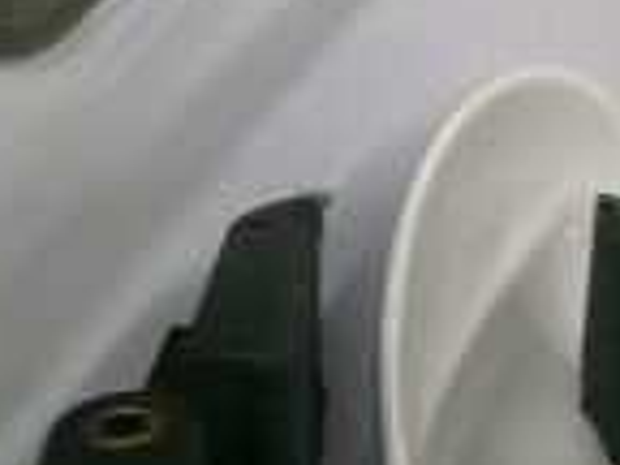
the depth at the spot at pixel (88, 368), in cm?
Estimated at 11.3 cm.
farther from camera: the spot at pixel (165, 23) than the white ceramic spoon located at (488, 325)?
yes
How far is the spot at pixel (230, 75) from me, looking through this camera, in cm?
It's roughly 13.4 cm from the lens.
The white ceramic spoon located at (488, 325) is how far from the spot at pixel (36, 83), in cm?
Around 7.2 cm.
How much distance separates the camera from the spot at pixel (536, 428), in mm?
That's 96 mm.
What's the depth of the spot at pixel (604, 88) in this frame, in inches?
That's 5.4 in.
